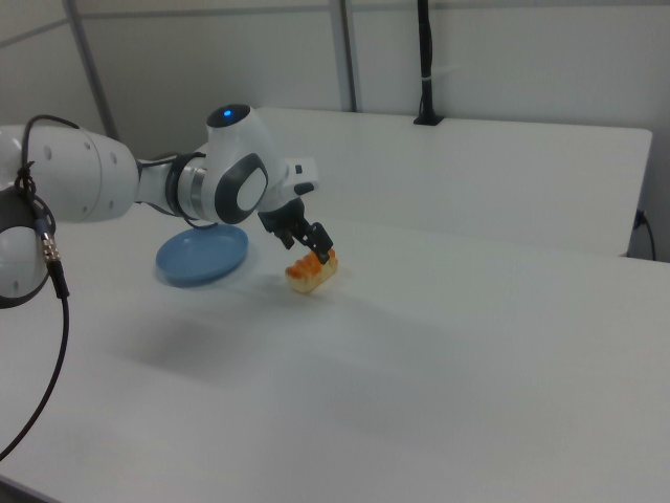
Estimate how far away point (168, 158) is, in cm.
98.8
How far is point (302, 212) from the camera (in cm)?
110.4
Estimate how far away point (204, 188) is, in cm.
92.4
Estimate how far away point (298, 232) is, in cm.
112.0
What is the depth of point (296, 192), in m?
1.046
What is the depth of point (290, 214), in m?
1.082
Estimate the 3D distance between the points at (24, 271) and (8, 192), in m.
0.085
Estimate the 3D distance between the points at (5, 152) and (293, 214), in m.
0.515
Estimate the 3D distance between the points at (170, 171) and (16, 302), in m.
0.398
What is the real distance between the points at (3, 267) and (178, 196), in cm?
39.3
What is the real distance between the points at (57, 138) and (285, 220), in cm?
45.6
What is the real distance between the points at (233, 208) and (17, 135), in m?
0.332
